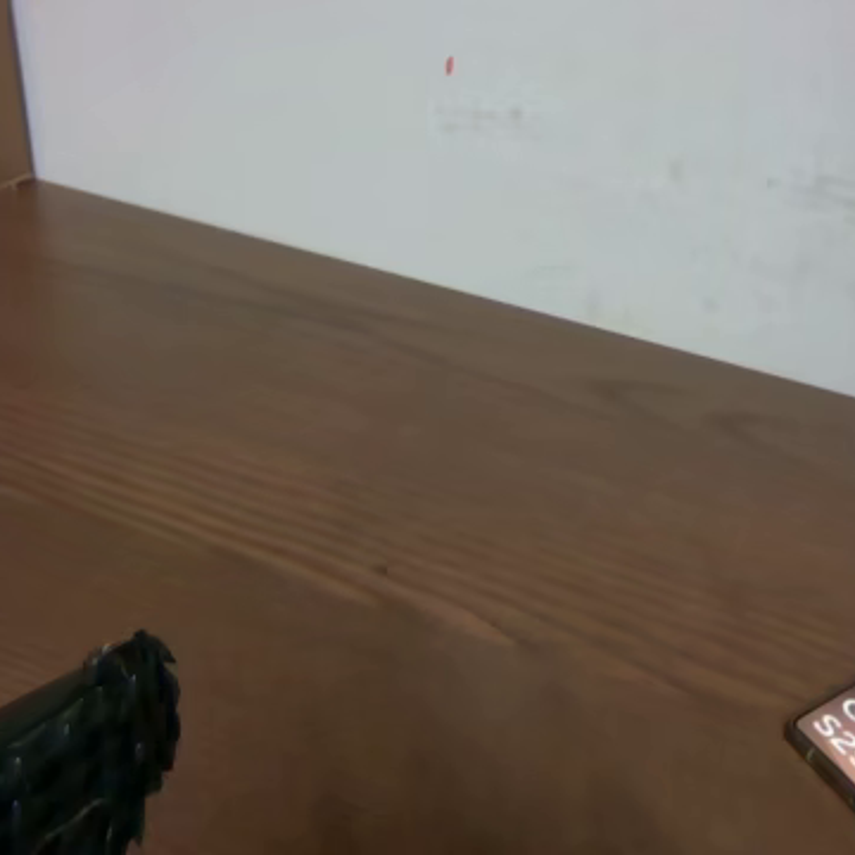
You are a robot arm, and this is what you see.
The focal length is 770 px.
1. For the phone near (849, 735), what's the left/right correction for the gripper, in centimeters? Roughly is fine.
Around 12 cm right.
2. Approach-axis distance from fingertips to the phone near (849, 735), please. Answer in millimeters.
I'd say 152 mm.
